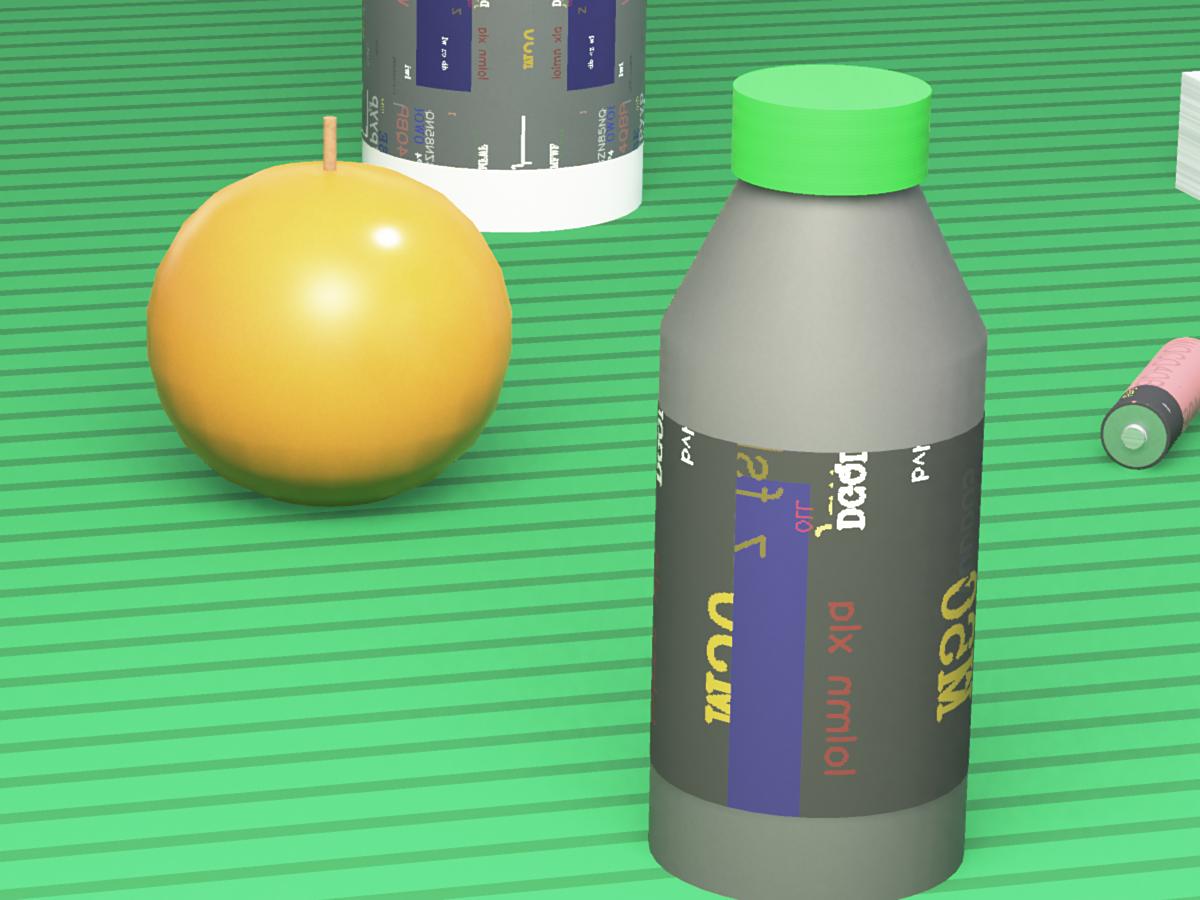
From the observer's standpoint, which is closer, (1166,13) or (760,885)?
(760,885)

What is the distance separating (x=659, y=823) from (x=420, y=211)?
188mm

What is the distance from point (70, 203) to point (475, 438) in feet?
0.821

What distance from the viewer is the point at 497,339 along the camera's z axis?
89.7cm

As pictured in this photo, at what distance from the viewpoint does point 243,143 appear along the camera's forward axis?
1188mm

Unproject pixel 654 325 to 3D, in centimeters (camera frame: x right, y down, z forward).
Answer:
(1.2, -2.7, 103.6)

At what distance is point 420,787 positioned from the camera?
2.532ft

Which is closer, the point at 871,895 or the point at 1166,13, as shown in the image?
the point at 871,895

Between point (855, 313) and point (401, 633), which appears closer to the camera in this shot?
point (855, 313)

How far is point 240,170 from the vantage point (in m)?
1.162

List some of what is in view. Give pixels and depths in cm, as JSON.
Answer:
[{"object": "bottle", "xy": [817, 510], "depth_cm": 70.7}]

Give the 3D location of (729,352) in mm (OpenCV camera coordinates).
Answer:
(19, -15, 706)

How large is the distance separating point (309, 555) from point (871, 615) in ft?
0.638

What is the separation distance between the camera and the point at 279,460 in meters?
0.886

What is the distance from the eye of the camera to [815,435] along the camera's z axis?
2.309 feet

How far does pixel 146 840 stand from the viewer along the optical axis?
2.454ft

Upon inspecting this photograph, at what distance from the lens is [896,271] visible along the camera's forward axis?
70.6 centimetres

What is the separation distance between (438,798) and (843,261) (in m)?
0.123
